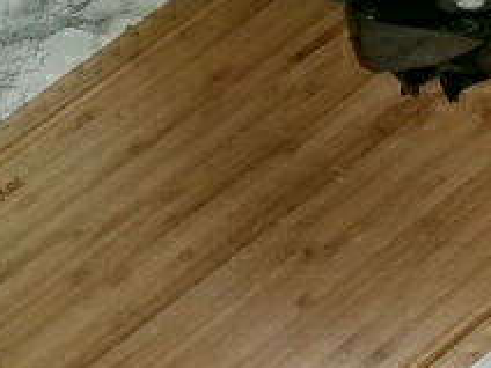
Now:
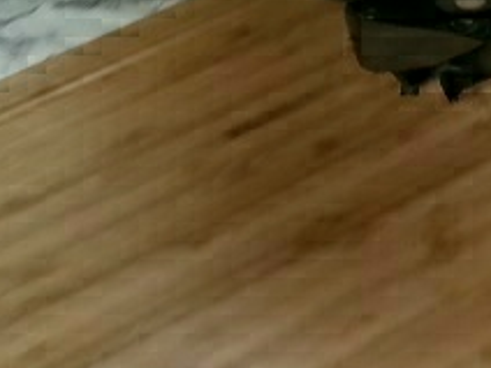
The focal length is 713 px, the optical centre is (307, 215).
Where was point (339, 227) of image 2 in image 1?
[402, 114]
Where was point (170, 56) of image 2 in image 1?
[232, 3]
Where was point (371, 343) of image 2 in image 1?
[448, 199]
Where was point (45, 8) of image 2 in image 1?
out of view
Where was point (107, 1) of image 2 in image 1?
out of view
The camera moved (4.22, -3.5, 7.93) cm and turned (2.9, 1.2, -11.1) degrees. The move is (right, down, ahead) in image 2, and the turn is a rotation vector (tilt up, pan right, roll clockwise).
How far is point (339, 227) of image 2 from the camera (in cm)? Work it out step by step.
Match in image 1: (402, 114)
Lens distortion: small
Corrected for the turn = (402, 114) rotated by (-2.9, -1.2, 11.1) degrees = (401, 169)
Disparity in x = 401 − 339 = 62 px
Pixels from centre = 401 − 307 = 94 px
Depth = (focal length × move right − pixels from centre × move ahead) / disparity = (713 × 4.22 − 94 × 7.93) / 62 = (3008.86 − 745.42) / 62 = 2263.44 / 62 = 36.5 cm
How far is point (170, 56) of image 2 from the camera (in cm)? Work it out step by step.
Match in image 1: (232, 3)
Lens distortion: small
Corrected for the turn = (232, 3) rotated by (-2.9, -1.2, 11.1) degrees = (256, 29)
Disparity in x = 256 − 170 = 86 px
Pixels from centre = 256 − 307 = -51 px
Depth = (focal length × move right − pixels from centre × move ahead) / disparity = (713 × 4.22 − (-51) × 7.93) / 86 = (3008.86 − (-404.43)) / 86 = 3413.29 / 86 = 39.7 cm
